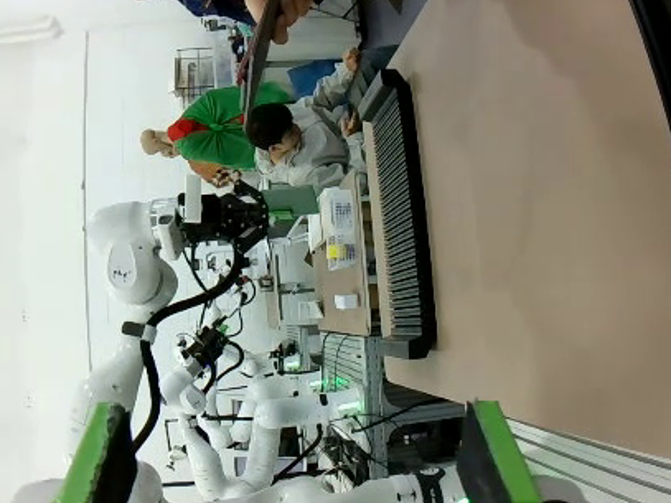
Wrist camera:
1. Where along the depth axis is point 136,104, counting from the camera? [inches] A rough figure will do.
About 212 in.
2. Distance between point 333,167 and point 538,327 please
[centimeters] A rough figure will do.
About 216 cm.
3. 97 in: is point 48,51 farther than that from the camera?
Yep.
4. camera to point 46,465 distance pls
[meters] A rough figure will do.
About 4.80 m.
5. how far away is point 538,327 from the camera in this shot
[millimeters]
About 613 mm.
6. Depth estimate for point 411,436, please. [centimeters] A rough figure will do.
About 261 cm.
